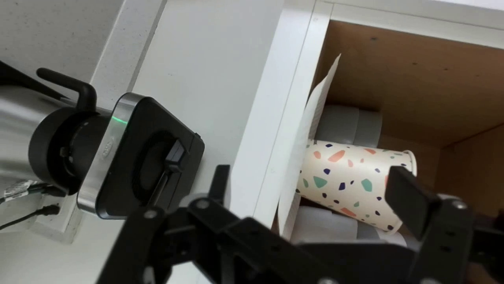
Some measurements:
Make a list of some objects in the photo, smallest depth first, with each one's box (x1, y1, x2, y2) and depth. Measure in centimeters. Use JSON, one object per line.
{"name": "terrazzo patterned paper cup", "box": [296, 140, 417, 234], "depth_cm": 26.5}
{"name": "open wooden drawer", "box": [230, 0, 504, 226], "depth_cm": 30.0}
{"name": "open wooden drawer", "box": [254, 2, 504, 226], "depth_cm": 34.2}
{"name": "black coffee grinder", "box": [0, 62, 204, 219], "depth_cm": 39.1}
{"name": "black power cable", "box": [0, 183, 66, 204], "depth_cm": 61.2}
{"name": "black power cable", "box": [0, 205, 60, 230], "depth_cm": 63.8}

